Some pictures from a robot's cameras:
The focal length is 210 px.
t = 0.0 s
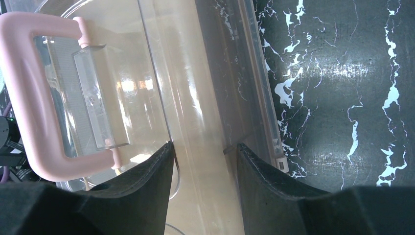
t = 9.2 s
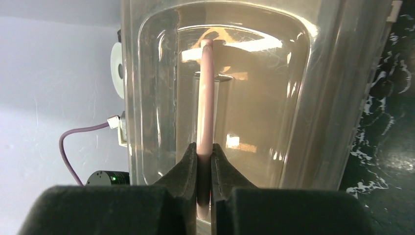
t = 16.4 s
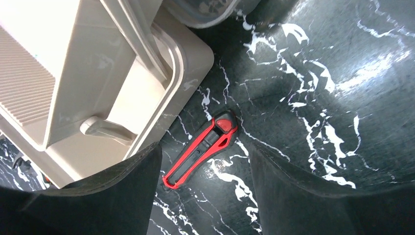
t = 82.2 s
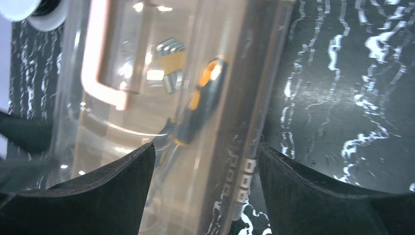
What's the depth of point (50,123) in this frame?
approx. 28.5cm
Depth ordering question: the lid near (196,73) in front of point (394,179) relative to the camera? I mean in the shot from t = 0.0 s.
yes
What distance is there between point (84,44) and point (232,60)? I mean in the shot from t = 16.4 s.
approx. 14.7cm
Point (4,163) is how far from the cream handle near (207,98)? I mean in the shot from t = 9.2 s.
approx. 91.4cm
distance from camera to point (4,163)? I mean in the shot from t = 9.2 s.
approx. 70.7cm
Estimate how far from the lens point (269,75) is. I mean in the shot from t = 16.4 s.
approx. 21.8cm
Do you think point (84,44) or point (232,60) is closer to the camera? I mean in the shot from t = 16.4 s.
point (84,44)
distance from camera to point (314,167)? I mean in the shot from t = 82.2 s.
approx. 33.1cm
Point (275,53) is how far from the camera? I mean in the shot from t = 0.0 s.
approx. 30.6cm
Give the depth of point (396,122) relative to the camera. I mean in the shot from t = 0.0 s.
approx. 26.0cm
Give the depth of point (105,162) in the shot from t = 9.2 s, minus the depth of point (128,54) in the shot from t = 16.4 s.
76.7cm
